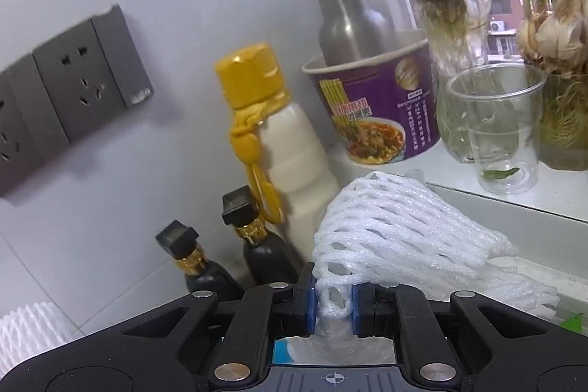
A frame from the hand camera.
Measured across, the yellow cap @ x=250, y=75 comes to 5 cm.
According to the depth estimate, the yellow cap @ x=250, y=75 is 24 cm from the camera.
